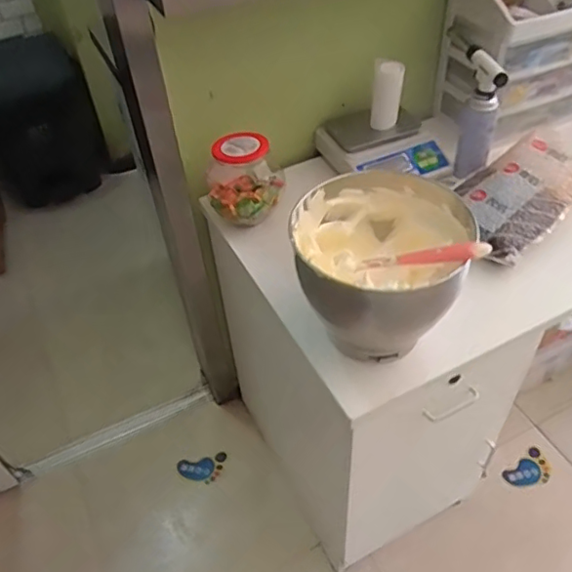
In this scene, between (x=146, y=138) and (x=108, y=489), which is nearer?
(x=146, y=138)

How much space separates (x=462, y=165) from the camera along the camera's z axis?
1.174m

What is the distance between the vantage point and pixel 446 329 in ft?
2.919

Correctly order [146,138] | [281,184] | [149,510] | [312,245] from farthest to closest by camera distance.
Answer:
[149,510], [146,138], [281,184], [312,245]

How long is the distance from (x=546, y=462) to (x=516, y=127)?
36.61 inches

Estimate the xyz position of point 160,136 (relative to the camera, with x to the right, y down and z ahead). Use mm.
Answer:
(-272, -325, 1217)

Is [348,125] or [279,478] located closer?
[348,125]

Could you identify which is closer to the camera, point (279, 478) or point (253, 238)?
point (253, 238)

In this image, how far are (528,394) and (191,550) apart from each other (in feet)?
3.540

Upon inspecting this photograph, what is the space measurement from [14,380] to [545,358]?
66.22 inches

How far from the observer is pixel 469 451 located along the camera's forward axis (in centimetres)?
121.1

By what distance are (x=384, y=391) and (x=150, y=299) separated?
1.509 metres

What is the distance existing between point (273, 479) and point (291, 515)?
12.0 centimetres

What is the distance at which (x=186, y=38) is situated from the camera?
97.2 cm

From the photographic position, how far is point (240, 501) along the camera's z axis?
5.054ft

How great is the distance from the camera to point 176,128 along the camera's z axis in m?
1.117

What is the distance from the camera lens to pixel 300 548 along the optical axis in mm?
1438

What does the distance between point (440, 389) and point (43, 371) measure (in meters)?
1.504

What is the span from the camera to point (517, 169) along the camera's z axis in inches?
42.08

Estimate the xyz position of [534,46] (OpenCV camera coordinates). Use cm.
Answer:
(52.0, -50.2, 117.7)

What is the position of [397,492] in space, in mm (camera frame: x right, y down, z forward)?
(235, 434, 1181)

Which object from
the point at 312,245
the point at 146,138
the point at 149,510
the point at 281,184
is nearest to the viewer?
the point at 312,245

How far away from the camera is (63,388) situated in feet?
6.296
